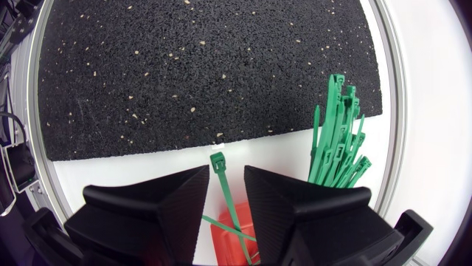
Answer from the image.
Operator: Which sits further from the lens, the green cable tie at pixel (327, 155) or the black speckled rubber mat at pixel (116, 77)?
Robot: the black speckled rubber mat
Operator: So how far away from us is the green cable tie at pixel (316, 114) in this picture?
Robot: 0.097 m
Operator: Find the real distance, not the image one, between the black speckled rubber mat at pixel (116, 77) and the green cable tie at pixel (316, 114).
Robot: 0.193 m
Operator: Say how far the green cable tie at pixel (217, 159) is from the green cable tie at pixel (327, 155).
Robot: 0.081 m
